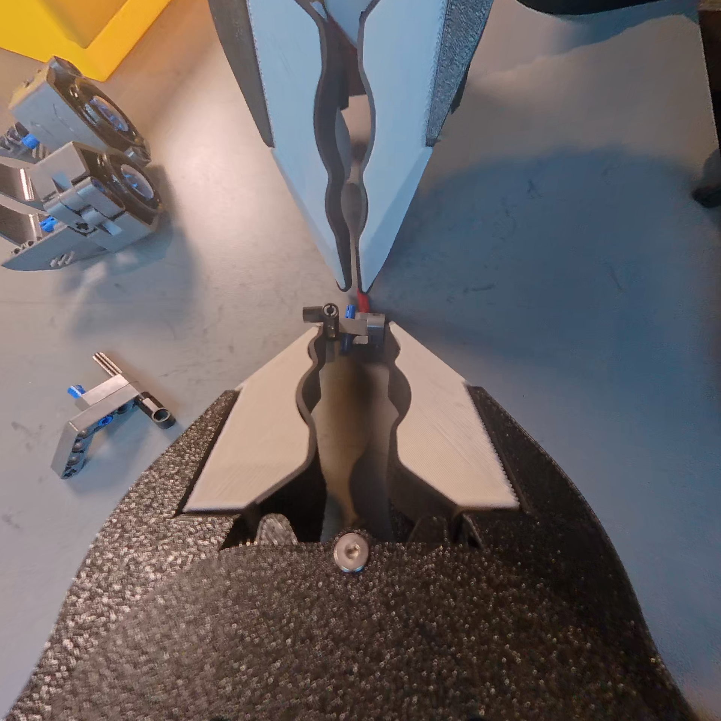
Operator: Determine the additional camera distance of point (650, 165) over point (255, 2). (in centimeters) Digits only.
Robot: 7.5
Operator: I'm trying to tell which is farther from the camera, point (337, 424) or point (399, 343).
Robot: point (337, 424)
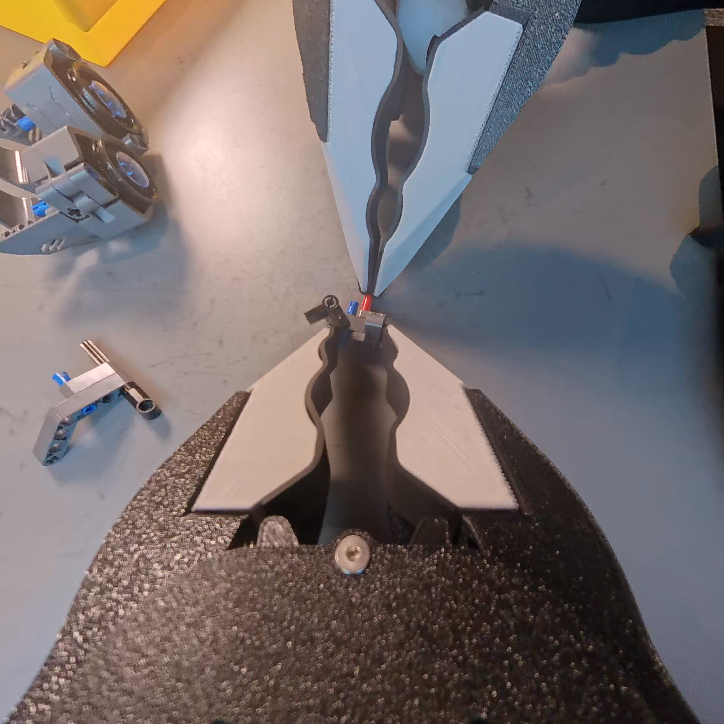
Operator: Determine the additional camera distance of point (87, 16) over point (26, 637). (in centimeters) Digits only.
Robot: 4.1
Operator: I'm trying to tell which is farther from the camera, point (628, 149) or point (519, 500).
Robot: point (628, 149)
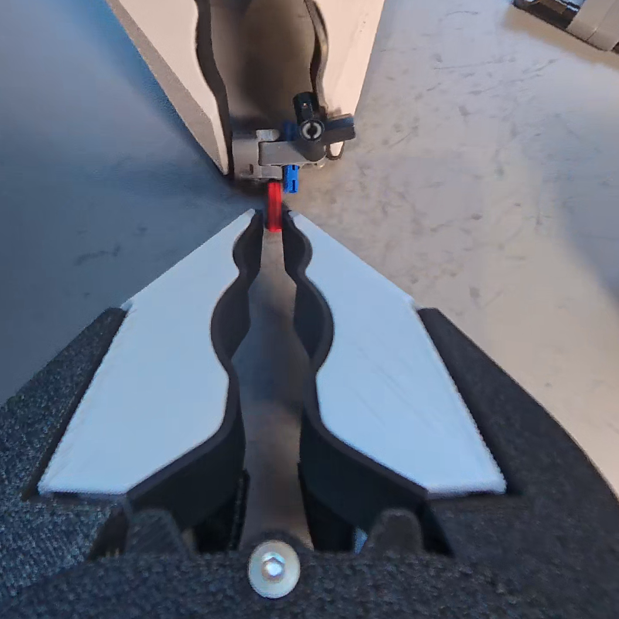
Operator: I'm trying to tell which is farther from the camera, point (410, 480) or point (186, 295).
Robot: point (186, 295)
